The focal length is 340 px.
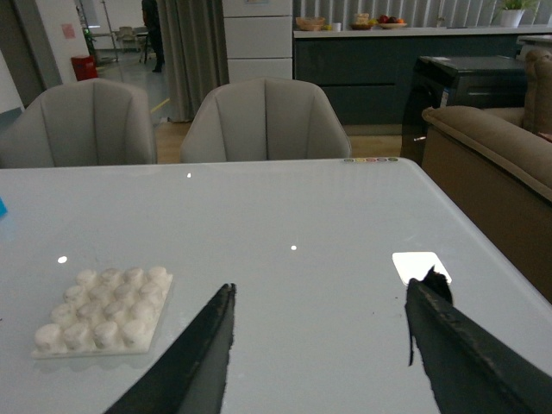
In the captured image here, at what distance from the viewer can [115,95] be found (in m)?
1.005

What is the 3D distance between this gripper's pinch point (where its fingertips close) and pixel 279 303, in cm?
37.0

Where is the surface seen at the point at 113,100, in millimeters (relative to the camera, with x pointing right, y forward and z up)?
(-479, 1003, 326)

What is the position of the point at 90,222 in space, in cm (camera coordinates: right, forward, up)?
(-35.1, 64.6, -2.1)

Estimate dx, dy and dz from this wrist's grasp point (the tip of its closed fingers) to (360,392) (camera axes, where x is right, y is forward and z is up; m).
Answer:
(0.078, 0.248, -0.163)

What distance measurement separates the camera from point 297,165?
85.7cm

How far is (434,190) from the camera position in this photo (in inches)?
28.76

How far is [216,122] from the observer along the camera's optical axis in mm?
956

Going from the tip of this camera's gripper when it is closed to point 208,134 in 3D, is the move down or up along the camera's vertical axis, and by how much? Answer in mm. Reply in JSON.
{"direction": "up", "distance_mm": 232}

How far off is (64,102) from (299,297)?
98.0 centimetres

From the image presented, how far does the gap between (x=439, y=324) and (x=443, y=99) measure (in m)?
1.822

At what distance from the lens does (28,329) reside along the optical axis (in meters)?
0.423

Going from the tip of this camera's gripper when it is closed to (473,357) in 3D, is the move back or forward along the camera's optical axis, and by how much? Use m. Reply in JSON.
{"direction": "back", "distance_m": 0.032}

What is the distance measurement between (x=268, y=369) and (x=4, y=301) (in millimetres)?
381

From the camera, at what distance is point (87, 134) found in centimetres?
104.6

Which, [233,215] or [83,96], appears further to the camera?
[83,96]

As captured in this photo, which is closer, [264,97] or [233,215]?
[233,215]

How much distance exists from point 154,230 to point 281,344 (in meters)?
0.335

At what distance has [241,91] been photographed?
0.974 metres

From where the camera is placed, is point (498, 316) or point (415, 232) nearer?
point (498, 316)

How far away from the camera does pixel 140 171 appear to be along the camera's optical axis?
843 millimetres

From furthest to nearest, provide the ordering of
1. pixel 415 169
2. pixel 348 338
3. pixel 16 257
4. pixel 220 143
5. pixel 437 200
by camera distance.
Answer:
pixel 220 143 > pixel 415 169 > pixel 437 200 > pixel 16 257 > pixel 348 338

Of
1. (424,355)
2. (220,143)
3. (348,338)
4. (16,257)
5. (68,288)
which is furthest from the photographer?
(220,143)

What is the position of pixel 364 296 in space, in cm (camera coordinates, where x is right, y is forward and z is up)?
(11.9, 46.6, -11.6)

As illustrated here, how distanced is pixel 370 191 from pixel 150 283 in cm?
48.3

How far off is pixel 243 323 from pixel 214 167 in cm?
50.4

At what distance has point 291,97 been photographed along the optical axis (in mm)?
962
